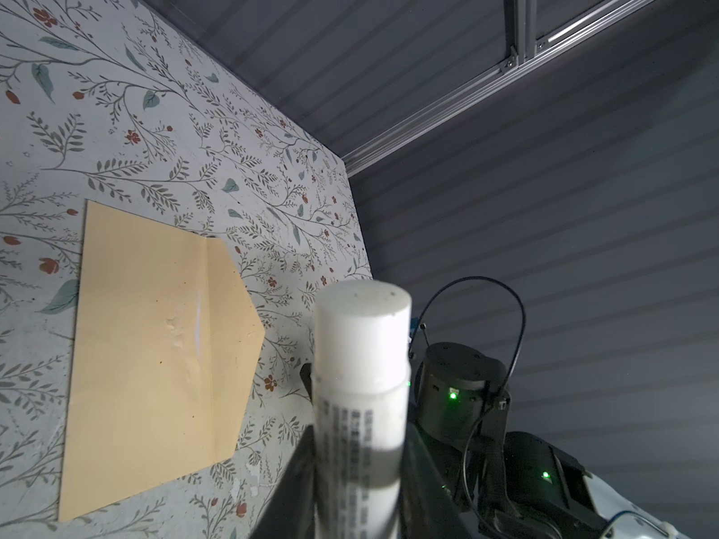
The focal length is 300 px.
The photo places the surface at (144, 431) at a depth of 24 centimeters.
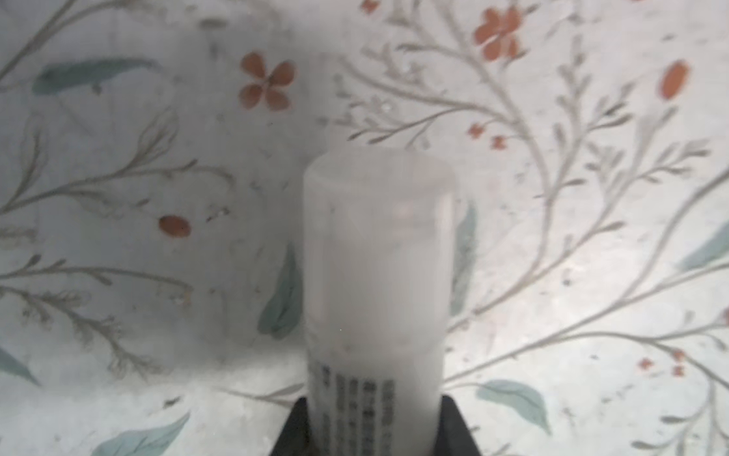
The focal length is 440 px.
The photo places the surface at (225, 224) at a depth of 11 centimeters.
